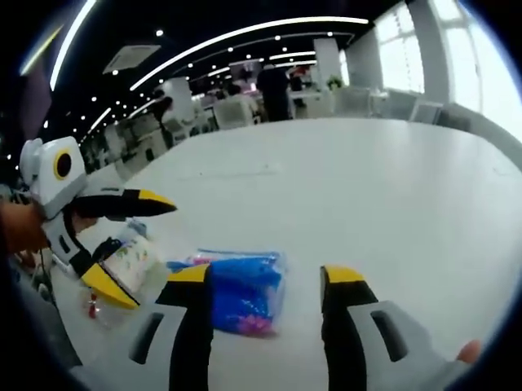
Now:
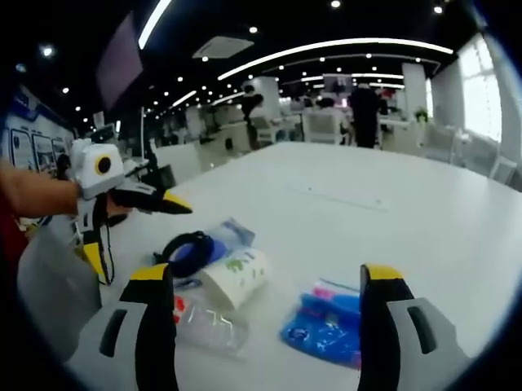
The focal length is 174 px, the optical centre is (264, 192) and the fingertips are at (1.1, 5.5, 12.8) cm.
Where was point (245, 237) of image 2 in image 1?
[141, 230]
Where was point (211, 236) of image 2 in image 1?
[120, 239]
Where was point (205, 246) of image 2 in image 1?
[114, 248]
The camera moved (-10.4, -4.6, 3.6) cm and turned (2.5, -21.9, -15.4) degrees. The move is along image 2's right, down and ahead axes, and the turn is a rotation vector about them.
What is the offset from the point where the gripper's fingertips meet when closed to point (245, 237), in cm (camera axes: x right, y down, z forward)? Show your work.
Same point in image 1: (141, 230)
Lens distortion: too large to triangulate
Estimated depth ≈ 31.2 cm
Right of the camera ≈ -3.5 cm
Down from the camera ≈ 8.4 cm
From the fingertips = (right, down, depth) − fingertips = (-3.5, 8.4, 31.2) − (1.1, 5.5, 12.8) = (-4.6, 2.9, 18.4) cm
Between the fingers? no
